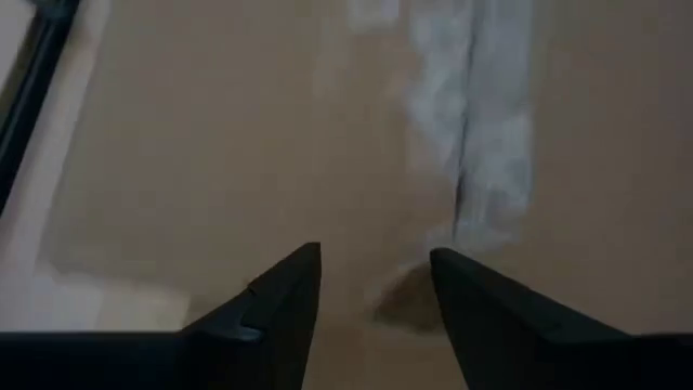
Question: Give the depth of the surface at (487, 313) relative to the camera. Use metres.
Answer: 0.076 metres

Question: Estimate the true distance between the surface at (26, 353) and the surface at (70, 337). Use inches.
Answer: 0.2 inches

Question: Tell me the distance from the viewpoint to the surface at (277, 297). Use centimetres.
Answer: 6.9 centimetres

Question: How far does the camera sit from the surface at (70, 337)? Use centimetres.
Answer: 3.5 centimetres

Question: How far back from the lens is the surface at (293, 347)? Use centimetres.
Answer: 7.3 centimetres

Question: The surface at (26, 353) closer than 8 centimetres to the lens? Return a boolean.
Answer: True

